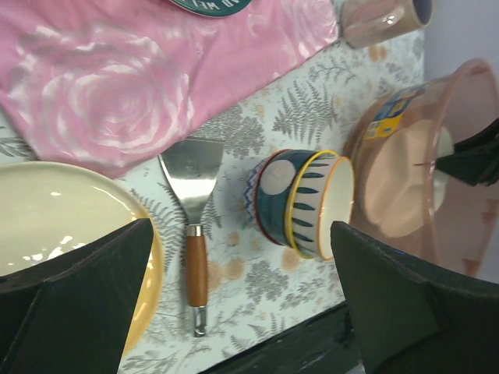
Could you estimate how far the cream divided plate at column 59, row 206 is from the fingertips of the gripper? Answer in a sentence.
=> The fingertips are 0.191 meters from the cream divided plate at column 59, row 206.
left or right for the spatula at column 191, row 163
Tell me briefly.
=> Left for the spatula at column 191, row 163.
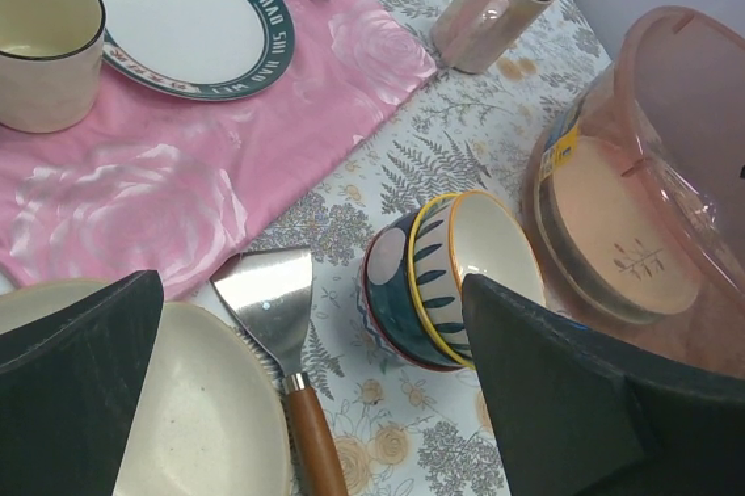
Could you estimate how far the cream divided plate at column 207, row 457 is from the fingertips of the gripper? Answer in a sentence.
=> The fingertips are 0.208 meters from the cream divided plate at column 207, row 457.
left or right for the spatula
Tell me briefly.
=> Left for the spatula.
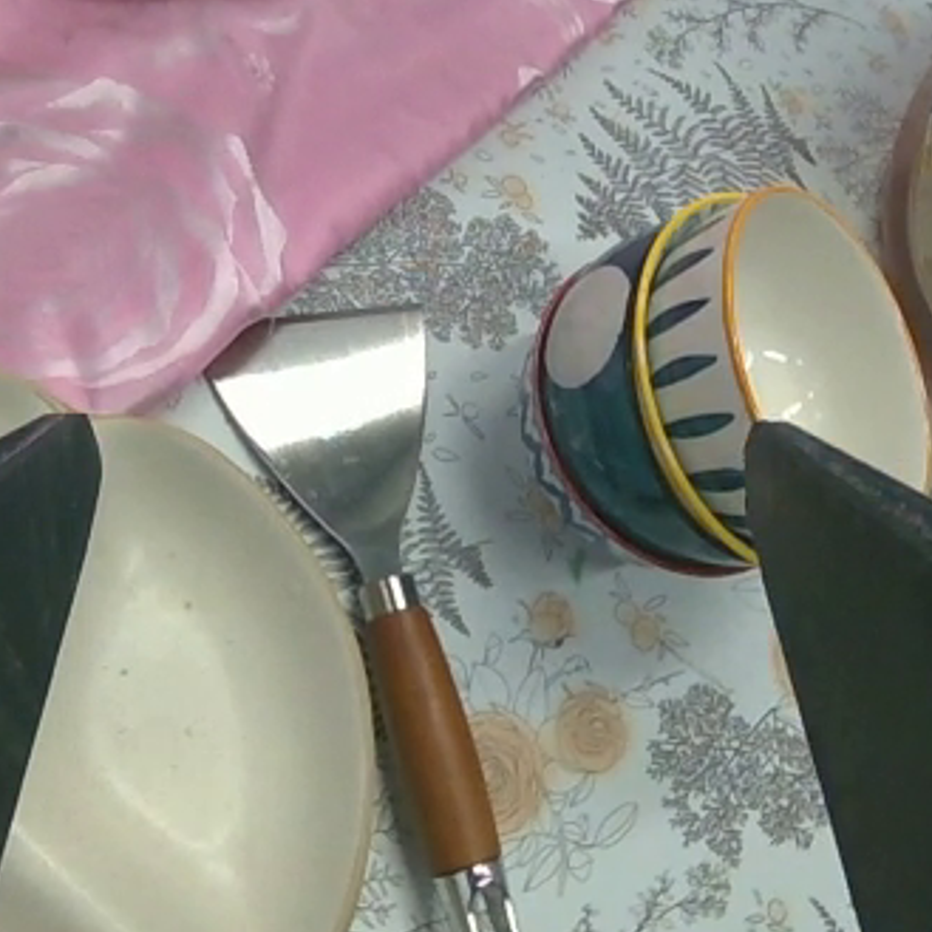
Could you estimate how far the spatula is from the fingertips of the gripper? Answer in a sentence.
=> The fingertips are 0.241 meters from the spatula.
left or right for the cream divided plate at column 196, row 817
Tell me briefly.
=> Left for the cream divided plate at column 196, row 817.
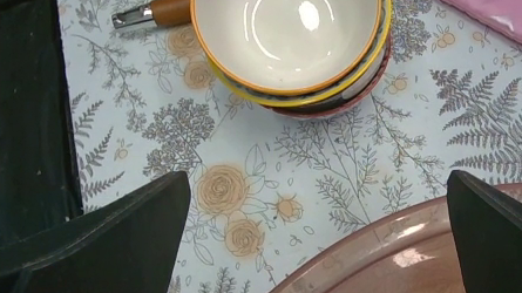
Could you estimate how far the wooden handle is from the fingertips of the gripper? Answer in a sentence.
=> The fingertips are 0.304 meters from the wooden handle.
